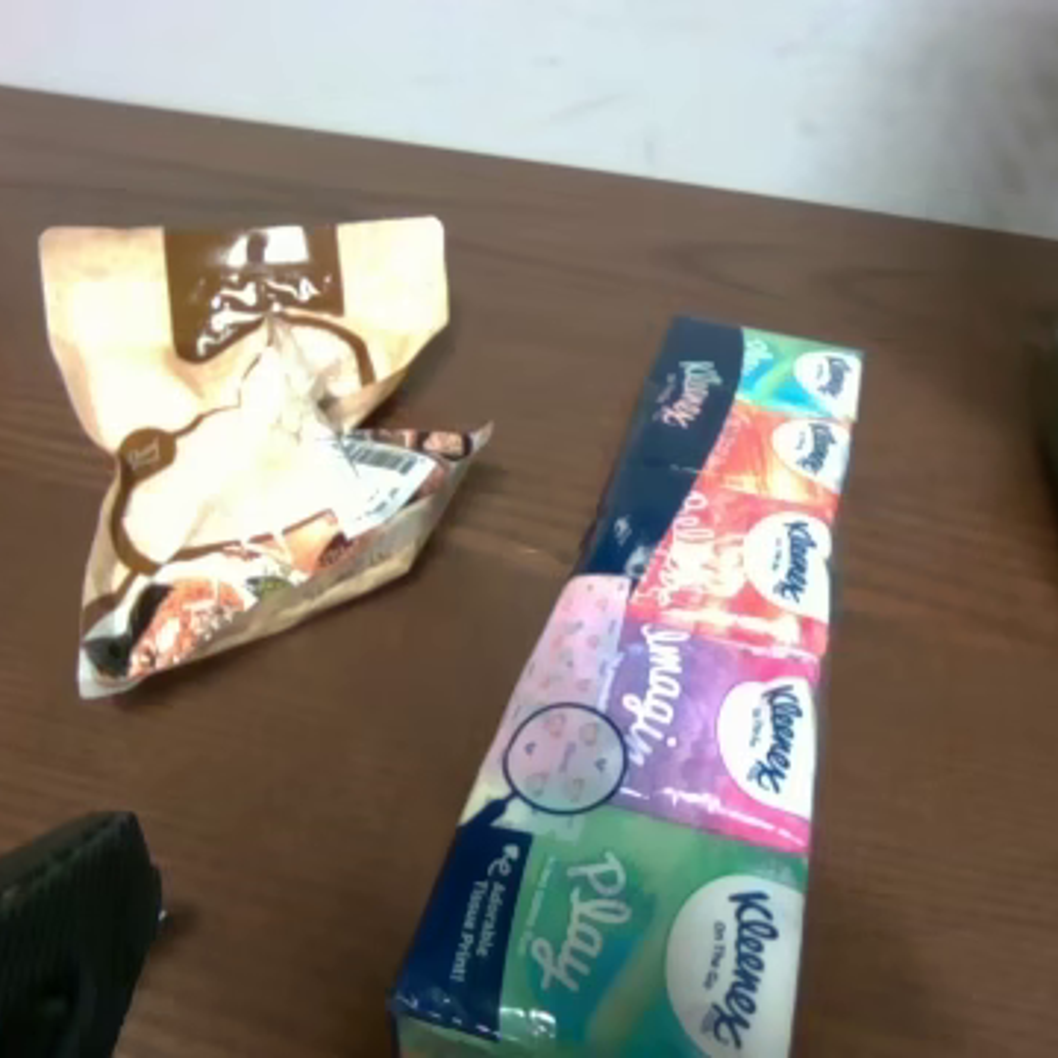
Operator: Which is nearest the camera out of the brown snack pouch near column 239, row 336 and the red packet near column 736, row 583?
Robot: The nearer one is the red packet.
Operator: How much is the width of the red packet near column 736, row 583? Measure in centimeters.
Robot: I'd say 4.5 cm.
